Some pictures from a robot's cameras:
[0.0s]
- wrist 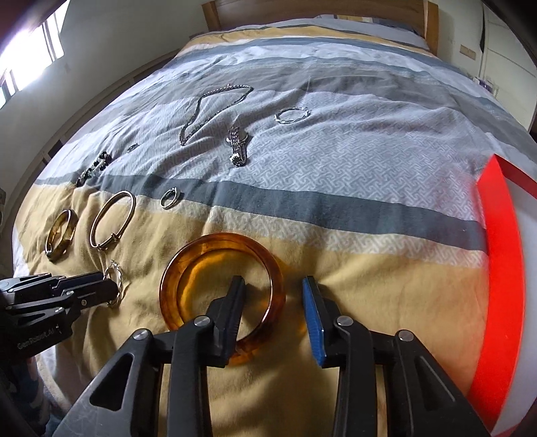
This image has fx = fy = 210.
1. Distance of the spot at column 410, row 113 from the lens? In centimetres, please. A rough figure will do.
17cm.
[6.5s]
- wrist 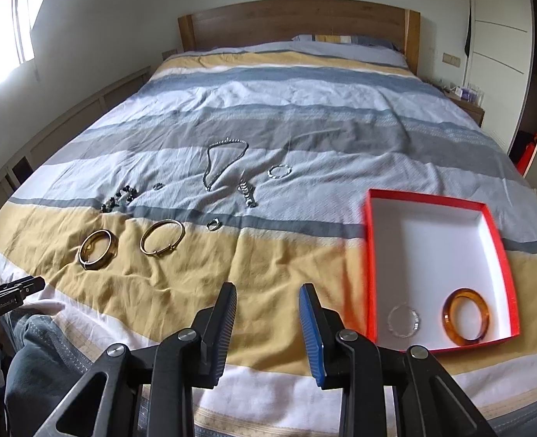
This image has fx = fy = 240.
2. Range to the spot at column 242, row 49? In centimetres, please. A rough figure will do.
129cm.
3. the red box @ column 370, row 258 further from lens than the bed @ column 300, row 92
Nope.
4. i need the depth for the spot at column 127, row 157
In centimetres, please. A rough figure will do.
50cm.
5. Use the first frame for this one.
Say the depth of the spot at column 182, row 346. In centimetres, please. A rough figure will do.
6cm.
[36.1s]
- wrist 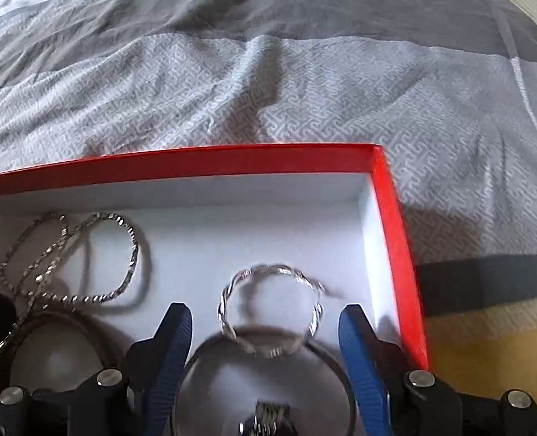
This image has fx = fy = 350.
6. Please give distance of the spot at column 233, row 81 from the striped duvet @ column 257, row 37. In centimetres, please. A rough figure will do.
6cm.
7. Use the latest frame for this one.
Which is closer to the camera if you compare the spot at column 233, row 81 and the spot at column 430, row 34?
The spot at column 233, row 81.
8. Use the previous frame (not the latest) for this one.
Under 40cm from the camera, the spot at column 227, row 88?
Nope.
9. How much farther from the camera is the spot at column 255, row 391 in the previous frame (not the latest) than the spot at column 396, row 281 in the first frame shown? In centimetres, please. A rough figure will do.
8cm.
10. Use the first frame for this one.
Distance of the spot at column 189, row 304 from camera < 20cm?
Yep.
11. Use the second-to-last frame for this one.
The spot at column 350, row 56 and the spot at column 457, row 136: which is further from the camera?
The spot at column 350, row 56.
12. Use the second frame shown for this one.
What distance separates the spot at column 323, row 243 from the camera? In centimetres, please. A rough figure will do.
30cm.
